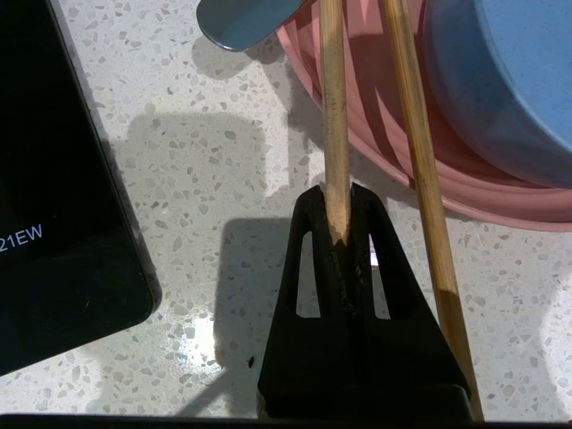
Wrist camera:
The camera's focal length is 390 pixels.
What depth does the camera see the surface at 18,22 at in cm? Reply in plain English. That's 15 centimeters.
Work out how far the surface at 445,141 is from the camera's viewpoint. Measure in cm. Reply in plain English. Maybe 15 centimeters.
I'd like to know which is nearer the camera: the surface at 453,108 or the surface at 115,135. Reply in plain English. The surface at 453,108, it seems.
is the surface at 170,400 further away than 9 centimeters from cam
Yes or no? yes
